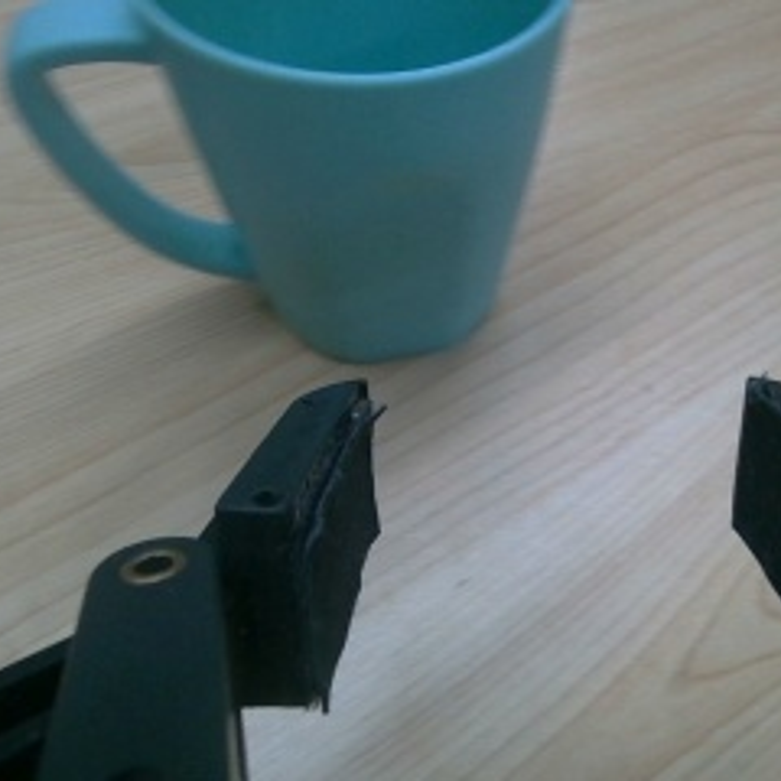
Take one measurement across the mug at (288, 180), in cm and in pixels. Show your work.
Actual size ≈ 10.6 cm
Edge pixels: (69, 180), (525, 180)
Apparent size = 525 − 69 = 456 px
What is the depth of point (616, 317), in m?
0.22
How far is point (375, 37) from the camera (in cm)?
19.0
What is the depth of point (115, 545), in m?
0.18
